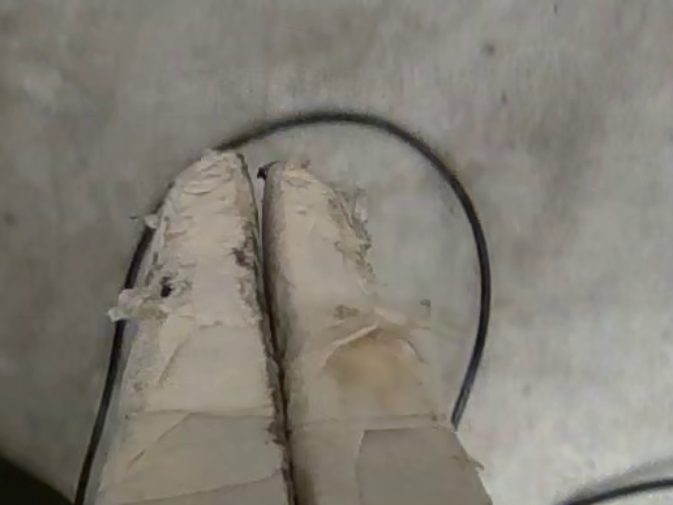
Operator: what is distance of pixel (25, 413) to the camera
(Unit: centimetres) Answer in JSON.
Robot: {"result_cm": 52.4}
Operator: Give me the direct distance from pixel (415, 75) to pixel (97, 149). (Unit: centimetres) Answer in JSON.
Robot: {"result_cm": 19.1}
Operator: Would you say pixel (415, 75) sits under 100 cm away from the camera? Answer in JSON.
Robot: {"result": true}
